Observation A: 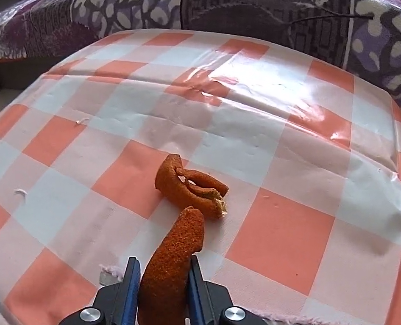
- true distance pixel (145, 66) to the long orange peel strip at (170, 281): 10.0 inches.
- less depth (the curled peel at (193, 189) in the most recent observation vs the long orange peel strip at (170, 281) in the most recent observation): The long orange peel strip.
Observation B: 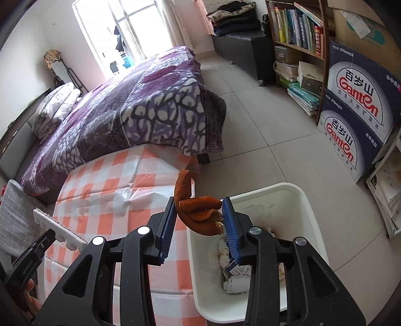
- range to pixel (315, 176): 19.4 inches.
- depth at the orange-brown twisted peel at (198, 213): 4.2 inches.
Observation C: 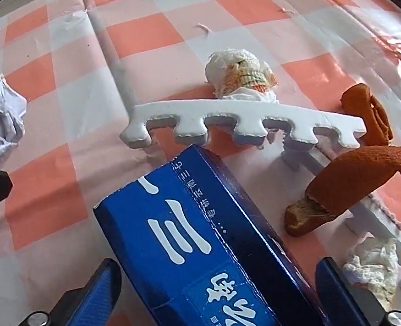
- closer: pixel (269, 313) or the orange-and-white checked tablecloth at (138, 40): Pixel (269, 313).
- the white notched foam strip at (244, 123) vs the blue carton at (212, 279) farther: The white notched foam strip.
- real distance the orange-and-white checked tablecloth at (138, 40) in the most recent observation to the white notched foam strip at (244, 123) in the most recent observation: 5.6 inches.
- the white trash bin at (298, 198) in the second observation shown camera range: 9.4 inches.
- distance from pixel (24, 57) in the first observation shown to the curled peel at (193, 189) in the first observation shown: 33.0 inches.
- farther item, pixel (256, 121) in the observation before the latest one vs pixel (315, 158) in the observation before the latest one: Pixel (256, 121) in the observation before the latest one.
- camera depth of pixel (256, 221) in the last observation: 4.7 inches.
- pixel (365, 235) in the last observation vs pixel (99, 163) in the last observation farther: Pixel (99, 163) in the last observation.
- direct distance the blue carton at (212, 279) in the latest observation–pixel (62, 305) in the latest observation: 2.2 inches.
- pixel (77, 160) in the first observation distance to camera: 8.2 inches.
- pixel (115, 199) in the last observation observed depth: 4.5 inches.
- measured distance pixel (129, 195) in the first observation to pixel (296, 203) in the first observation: 4.5 inches.
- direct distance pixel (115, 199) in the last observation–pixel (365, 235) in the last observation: 5.4 inches.
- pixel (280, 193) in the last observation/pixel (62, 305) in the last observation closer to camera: Pixel (62, 305) in the last observation.
